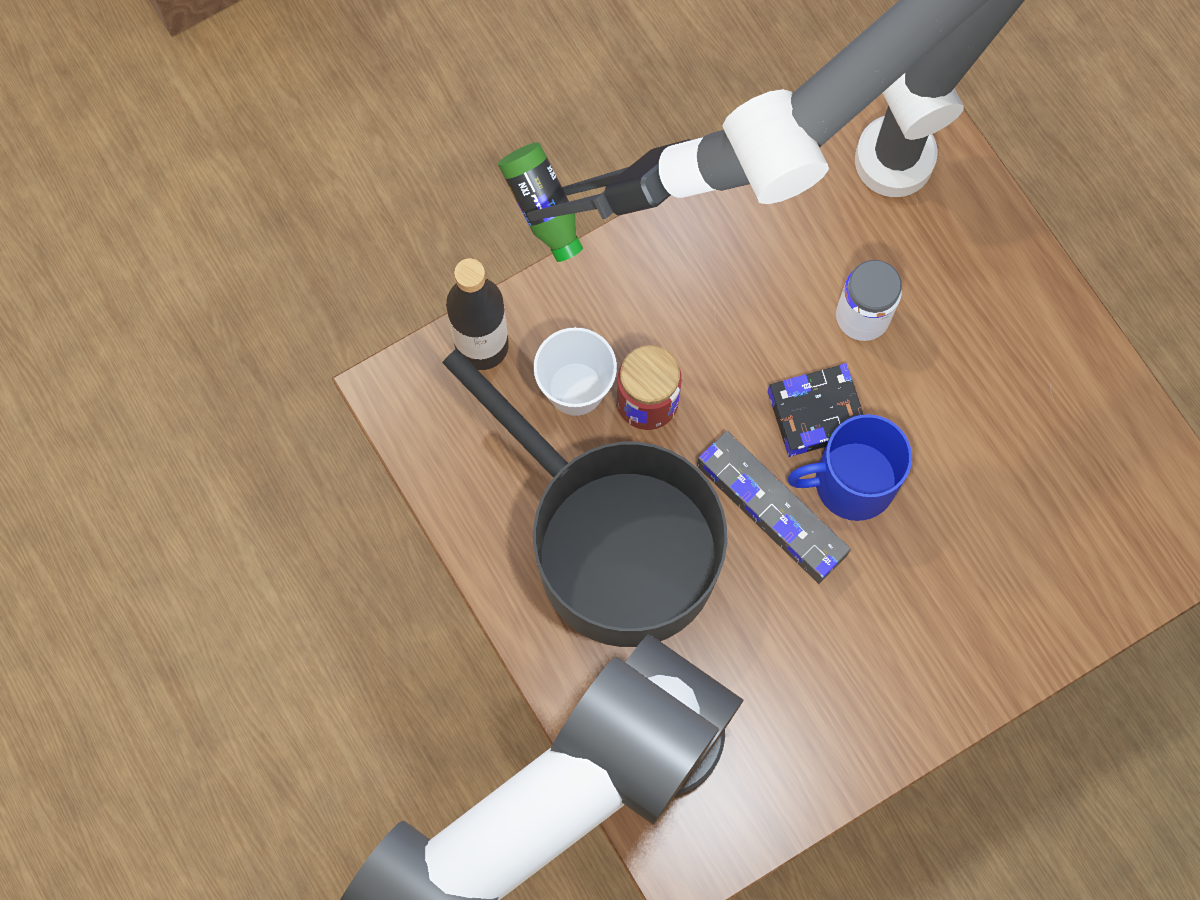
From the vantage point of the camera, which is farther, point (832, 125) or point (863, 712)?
point (863, 712)

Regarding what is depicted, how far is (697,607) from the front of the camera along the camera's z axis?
2.06 metres

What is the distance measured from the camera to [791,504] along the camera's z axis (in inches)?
84.57

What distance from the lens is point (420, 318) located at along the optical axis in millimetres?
3065

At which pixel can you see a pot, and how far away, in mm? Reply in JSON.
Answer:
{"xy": [617, 530], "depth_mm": 2174}

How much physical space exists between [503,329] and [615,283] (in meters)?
0.17

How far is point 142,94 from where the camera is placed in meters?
3.16

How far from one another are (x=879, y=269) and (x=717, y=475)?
0.920 ft

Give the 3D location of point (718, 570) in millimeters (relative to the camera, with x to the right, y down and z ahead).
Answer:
(121, 123, 2050)

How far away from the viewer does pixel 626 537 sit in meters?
2.17

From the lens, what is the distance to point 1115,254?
309.6 cm

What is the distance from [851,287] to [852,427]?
0.15 meters

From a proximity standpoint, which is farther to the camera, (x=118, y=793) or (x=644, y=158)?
(x=118, y=793)

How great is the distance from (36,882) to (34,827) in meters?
0.08

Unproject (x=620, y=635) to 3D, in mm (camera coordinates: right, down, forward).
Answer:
(21, 191, 2063)

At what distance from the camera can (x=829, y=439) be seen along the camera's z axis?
2094mm

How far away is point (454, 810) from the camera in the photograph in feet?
9.42

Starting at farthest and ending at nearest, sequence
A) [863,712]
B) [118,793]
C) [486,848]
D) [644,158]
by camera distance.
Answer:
[118,793], [863,712], [644,158], [486,848]
